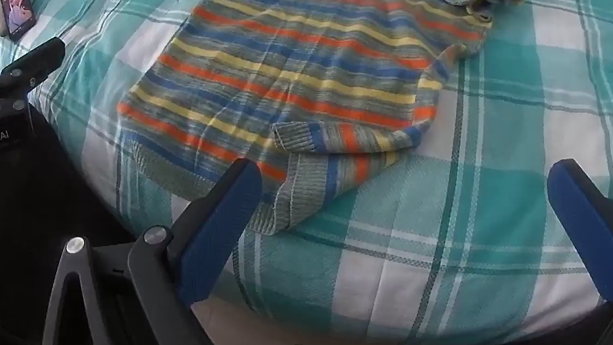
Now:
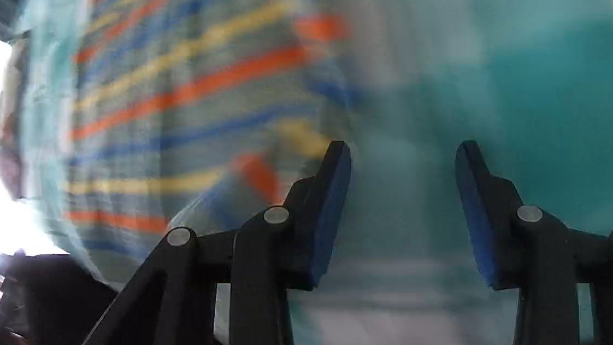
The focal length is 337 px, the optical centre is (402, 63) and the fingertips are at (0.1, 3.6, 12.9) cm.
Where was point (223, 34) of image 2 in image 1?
[363, 94]
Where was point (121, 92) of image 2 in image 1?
[249, 70]
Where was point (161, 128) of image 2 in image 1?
[289, 114]
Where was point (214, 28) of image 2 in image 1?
[358, 88]
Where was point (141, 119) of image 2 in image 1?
[270, 100]
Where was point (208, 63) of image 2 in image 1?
[344, 102]
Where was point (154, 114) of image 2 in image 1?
[287, 105]
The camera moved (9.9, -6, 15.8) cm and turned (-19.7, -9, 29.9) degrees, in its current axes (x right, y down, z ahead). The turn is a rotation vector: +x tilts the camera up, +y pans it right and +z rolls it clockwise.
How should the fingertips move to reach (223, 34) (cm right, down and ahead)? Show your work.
Same point in image 1: (363, 94)
Lens distortion: too large to triangulate
Estimated depth ≈ 15.2 cm
Right of the camera ≈ -9.0 cm
Down from the camera ≈ -1.5 cm
Offset = (right, down, depth) - fingertips = (-9.0, -1.5, 15.2) - (0.1, 3.6, 12.9) = (-9.1, -5.1, 2.3) cm
Would the fingertips close on that exact spot? no
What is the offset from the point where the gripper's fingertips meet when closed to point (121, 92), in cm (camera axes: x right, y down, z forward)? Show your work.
Same point in image 1: (249, 70)
Lens distortion: too large to triangulate
Estimated depth ≈ 16.9 cm
Right of the camera ≈ -19.2 cm
Down from the camera ≈ 2.0 cm
Offset = (right, down, depth) - fingertips = (-19.2, 2.0, 16.9) - (0.1, 3.6, 12.9) = (-19.3, -1.6, 4.0) cm
Would the fingertips close on that exact spot? no
